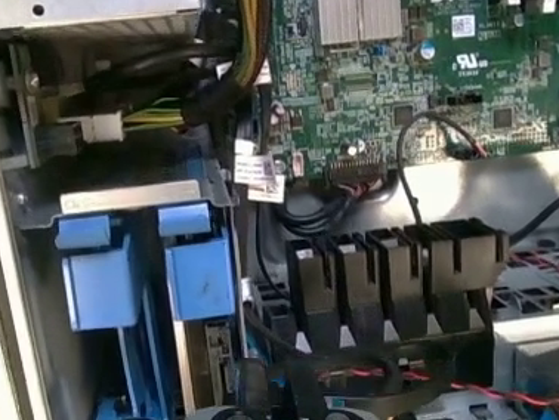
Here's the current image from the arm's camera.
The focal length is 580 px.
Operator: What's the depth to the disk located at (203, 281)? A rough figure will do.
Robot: About 19 centimeters
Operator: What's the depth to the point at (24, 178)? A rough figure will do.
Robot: About 18 centimeters
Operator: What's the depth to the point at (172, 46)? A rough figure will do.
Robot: About 23 centimeters
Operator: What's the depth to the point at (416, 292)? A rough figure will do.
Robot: About 28 centimeters
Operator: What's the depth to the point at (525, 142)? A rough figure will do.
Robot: About 35 centimeters
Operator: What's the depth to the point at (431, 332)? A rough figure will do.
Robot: About 28 centimeters
